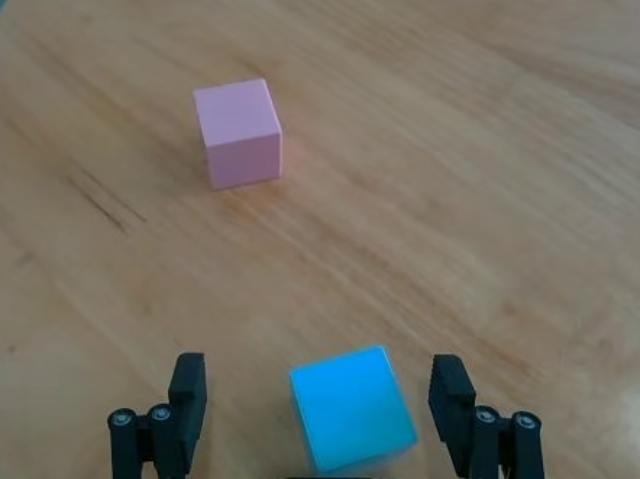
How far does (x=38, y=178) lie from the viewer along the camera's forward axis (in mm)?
237

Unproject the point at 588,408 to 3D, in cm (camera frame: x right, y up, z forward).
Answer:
(9.2, -5.8, 20.2)

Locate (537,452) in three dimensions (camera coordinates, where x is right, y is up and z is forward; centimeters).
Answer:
(5.1, -5.0, 13.9)

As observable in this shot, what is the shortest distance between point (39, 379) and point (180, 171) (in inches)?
3.94

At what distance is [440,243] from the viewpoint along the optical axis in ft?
0.760

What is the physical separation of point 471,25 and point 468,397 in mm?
212

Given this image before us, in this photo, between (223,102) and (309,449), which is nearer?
(309,449)

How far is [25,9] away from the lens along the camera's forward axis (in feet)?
0.954

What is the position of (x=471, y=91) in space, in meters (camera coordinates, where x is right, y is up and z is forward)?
(0.072, 0.071, 0.274)

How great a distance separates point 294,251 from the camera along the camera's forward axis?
22.7cm

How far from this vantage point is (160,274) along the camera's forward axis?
0.218 meters

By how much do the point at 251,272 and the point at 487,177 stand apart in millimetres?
110

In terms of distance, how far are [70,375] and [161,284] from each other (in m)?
0.046

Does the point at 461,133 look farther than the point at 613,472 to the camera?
Yes

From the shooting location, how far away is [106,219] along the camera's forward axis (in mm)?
229

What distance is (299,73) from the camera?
0.276 meters

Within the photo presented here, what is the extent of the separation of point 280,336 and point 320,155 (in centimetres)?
8.5

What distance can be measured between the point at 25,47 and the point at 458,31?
0.222 m

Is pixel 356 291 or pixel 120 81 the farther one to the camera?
pixel 120 81

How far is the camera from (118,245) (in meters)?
0.223

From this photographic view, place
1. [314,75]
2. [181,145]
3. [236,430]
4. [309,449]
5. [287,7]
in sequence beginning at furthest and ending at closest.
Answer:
[287,7] > [314,75] > [181,145] > [236,430] > [309,449]

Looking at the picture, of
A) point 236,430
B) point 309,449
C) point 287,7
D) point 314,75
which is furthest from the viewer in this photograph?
point 287,7

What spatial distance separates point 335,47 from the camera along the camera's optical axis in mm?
286
